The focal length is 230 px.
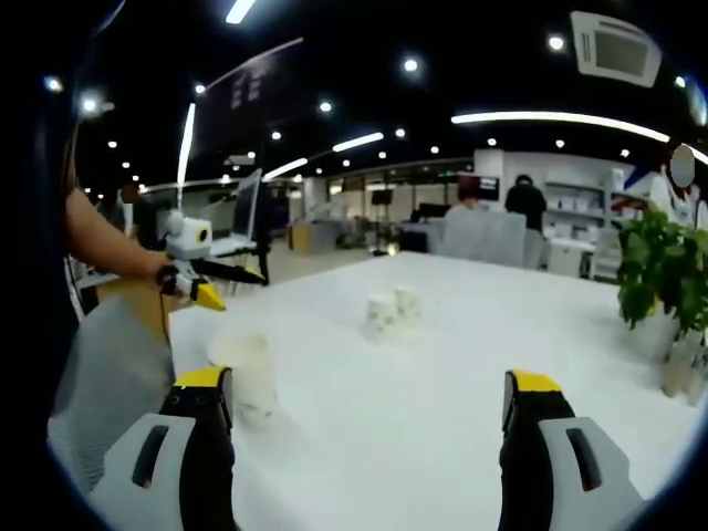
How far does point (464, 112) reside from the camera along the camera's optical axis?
10.127 ft

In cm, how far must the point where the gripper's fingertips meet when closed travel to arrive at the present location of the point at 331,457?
15.8

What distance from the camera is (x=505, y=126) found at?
338.7 centimetres

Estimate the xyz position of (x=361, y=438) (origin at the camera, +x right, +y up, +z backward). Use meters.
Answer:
(-0.004, -0.188, -0.211)

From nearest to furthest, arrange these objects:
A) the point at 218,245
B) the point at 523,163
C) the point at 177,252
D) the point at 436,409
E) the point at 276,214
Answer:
the point at 436,409
the point at 177,252
the point at 218,245
the point at 523,163
the point at 276,214

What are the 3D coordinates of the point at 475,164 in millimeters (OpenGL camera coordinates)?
(2526, 2407, -4594)

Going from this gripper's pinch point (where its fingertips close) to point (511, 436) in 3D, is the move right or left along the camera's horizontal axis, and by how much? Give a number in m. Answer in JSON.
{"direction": "right", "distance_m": 0.043}

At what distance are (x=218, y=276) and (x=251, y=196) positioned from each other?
44.5 cm

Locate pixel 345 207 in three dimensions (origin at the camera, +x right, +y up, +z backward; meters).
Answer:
(-0.479, 1.523, -5.668)

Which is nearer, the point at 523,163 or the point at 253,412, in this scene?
the point at 253,412

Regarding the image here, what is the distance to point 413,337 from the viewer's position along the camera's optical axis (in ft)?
1.413

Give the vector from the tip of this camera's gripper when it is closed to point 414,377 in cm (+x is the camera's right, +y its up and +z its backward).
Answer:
(6.2, -10.6, -18.9)

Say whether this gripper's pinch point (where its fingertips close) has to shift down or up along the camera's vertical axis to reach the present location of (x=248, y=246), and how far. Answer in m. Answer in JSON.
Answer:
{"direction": "up", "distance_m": 0.127}

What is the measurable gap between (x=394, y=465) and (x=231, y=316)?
0.501m

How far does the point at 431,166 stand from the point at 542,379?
596.4cm

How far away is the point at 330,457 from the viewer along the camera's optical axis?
0.183 meters

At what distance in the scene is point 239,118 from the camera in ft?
1.981

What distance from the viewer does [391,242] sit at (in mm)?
5573

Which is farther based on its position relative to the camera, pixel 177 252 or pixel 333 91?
pixel 333 91

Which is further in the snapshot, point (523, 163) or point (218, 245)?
point (523, 163)

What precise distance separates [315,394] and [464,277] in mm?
717

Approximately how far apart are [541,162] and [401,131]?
119.62 inches

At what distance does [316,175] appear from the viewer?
5.634 meters

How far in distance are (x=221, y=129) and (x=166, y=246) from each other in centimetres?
62.7

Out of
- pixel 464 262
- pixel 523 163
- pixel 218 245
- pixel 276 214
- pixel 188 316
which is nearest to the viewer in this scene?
pixel 188 316

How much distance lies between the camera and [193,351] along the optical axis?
348 mm

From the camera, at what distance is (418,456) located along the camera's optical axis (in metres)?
0.182
